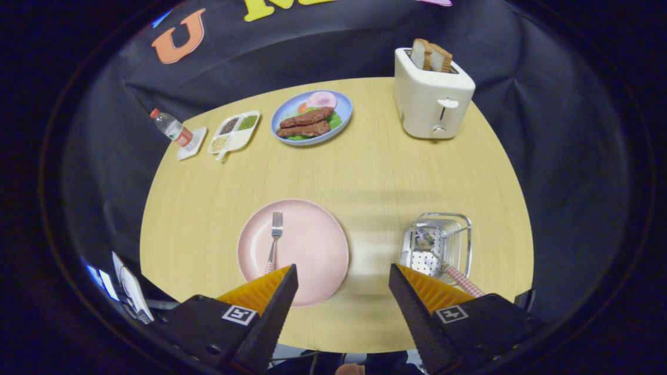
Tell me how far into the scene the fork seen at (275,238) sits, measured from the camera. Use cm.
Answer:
31.6
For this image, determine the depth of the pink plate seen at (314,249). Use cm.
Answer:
29.7
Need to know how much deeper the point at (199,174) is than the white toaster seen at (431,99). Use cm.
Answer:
19.2
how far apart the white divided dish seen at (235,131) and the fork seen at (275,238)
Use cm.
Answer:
36.4
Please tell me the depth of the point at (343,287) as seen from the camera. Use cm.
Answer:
26.2
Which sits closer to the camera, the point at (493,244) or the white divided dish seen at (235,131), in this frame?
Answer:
point at (493,244)
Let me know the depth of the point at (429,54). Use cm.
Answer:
22.9
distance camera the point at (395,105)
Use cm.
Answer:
42.5
